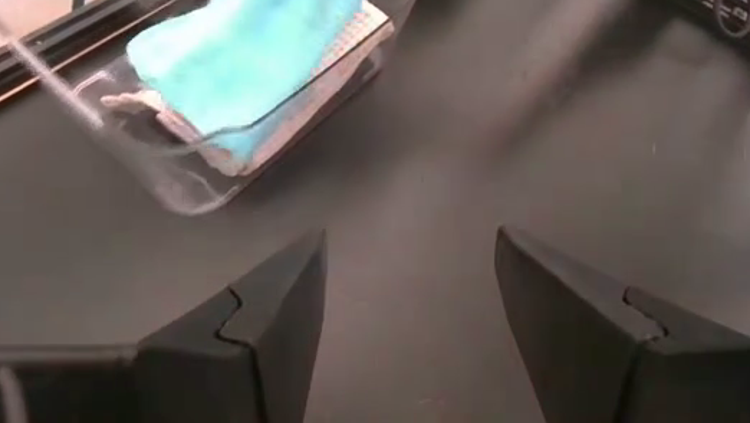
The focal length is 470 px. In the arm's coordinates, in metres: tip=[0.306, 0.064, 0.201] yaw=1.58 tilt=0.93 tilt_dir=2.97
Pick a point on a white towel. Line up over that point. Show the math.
White towel: pixel (355, 38)
Going straight down, the gripper lands at: (310, 378)
Gap right in the image ≈ 0.012 m
Gap up in the image ≈ 0.241 m
Image right, in the arm's axes = (cos(yaw), sin(yaw)) = (cos(1.58), sin(1.58)) = (-0.009, 1.000)
Image up, in the arm's axes = (-sin(yaw), cos(yaw)) = (-1.000, -0.009)
Move = gap right · image right + gap up · image up = 0.012 · (-0.009, 1.000) + 0.241 · (-1.000, -0.009) = (-0.241, 0.010) m
New position = tip + move = (0.306, 0.064) + (-0.241, 0.010) = (0.065, 0.074) m
Length of the move = √((-0.241)² + 0.010²) = 0.241 m
Lined up before the move (within 0.02 m)? 0.241 ≥ 0.02, so no
